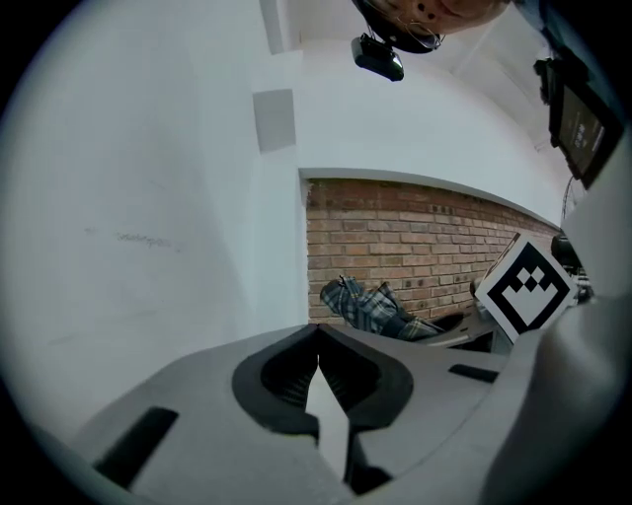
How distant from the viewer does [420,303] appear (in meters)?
0.668

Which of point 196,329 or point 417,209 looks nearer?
point 196,329

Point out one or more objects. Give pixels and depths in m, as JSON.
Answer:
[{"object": "umbrella", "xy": [371, 308], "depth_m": 0.175}]

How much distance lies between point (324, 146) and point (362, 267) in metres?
0.582

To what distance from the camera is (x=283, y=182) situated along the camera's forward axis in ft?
1.689

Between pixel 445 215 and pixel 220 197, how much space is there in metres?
1.070

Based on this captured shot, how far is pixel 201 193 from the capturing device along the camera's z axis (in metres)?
0.241

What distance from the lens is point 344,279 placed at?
0.236 m

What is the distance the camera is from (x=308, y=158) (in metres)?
0.564

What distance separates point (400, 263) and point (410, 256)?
6.9 cm

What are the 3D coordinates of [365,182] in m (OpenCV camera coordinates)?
(0.269, -0.360, 0.718)

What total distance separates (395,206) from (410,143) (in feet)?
1.102

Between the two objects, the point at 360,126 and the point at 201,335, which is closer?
the point at 201,335

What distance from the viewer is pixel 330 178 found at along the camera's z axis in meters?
0.724

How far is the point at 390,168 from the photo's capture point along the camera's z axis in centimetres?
56.2

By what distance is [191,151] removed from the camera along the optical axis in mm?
192

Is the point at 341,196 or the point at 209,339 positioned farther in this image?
the point at 341,196

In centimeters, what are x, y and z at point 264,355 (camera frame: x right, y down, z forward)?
(-2.5, 5.2, 6.3)
